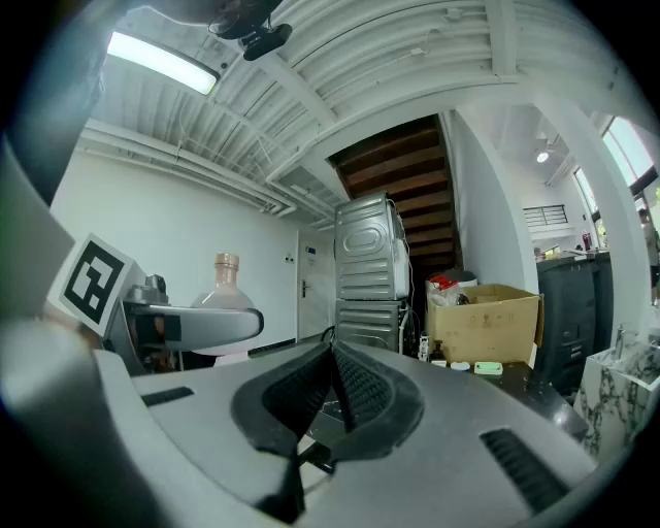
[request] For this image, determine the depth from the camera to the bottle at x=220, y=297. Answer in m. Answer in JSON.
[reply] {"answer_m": 0.131}
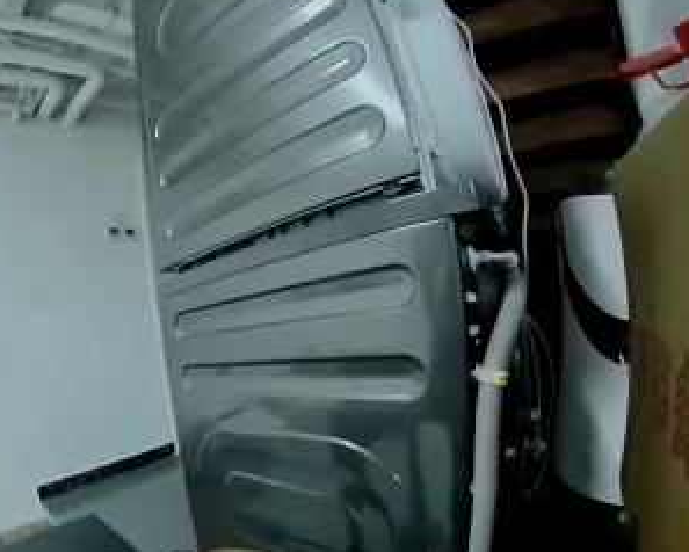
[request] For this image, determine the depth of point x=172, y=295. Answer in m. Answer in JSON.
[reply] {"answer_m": 0.549}
